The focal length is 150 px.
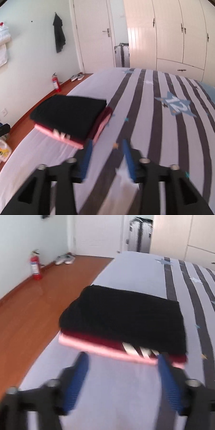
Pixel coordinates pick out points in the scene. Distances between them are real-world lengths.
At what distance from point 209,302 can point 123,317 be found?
39.2 cm

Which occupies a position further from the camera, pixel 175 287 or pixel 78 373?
pixel 175 287

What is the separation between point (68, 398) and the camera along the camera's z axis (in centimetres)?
7.8

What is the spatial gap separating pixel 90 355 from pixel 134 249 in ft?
4.965

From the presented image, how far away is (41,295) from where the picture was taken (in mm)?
1321

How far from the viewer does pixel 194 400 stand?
5.8 centimetres

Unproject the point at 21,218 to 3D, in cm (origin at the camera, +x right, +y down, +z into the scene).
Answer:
(-94.2, -106.0, 105.2)

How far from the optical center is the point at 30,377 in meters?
0.277

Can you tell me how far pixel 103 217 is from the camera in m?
1.650

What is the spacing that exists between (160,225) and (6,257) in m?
1.551

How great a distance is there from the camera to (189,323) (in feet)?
1.282

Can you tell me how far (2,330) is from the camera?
38.52 inches

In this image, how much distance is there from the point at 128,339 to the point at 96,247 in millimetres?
2049

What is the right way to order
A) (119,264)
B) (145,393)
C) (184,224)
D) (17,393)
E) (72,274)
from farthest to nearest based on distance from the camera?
(72,274), (184,224), (119,264), (145,393), (17,393)

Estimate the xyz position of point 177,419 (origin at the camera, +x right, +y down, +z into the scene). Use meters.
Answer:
(0.121, 0.181, 0.204)

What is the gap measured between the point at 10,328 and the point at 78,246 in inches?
64.44

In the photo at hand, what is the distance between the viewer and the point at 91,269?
1722mm

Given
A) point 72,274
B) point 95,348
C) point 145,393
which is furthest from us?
point 72,274

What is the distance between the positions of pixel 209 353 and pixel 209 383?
0.088m

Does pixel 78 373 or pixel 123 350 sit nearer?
pixel 78 373

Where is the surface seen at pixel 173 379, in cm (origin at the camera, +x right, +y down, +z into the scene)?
(4.1, 3.7, 8.2)

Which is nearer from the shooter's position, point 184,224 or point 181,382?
point 181,382

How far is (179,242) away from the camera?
1.182 m
